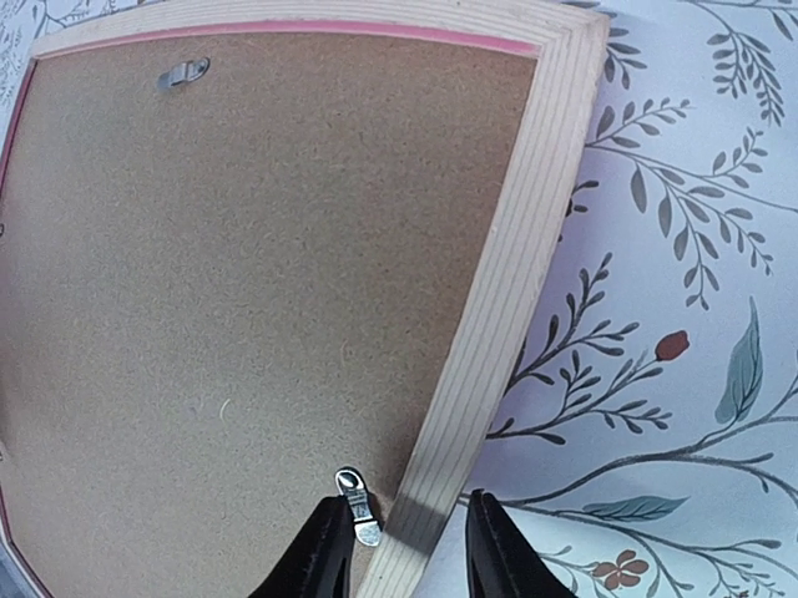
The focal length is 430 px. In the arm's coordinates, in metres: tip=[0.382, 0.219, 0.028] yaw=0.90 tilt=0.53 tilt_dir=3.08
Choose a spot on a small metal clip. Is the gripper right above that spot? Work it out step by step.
Small metal clip: pixel (350, 482)
Spot straight below the gripper: (414, 503)
Gap right in the image ≈ -0.018 m
Gap up in the image ≈ 0.004 m
Image right, in the arm's axes = (cos(yaw), sin(yaw)) = (cos(0.90), sin(0.90)) = (0.622, 0.783)
Image up, in the arm's axes = (-sin(yaw), cos(yaw)) = (-0.783, 0.622)
Move = gap right * image right + gap up * image up = -0.018 * (0.622, 0.783) + 0.004 * (-0.783, 0.622) = (-0.014, -0.012) m
New position = tip + move = (0.382, 0.219) + (-0.014, -0.012) = (0.368, 0.207) m
Distance to move = sqrt((-0.014)^2 + (-0.012)^2) = 0.018 m
Lined up (within 0.02 m)? 0.018 < 0.02, so yes
